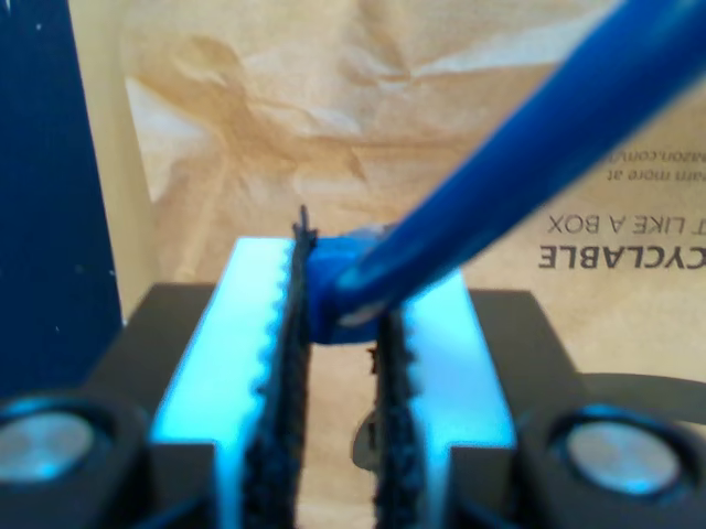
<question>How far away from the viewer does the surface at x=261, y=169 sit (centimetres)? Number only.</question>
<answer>28.6</answer>
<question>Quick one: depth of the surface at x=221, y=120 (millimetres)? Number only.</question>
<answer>279</answer>
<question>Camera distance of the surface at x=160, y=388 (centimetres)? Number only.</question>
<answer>7.4</answer>
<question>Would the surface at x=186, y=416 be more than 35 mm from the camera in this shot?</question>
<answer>Yes</answer>
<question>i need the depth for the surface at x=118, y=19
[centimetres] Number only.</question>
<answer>28.0</answer>
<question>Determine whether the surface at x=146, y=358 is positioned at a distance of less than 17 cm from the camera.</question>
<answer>Yes</answer>
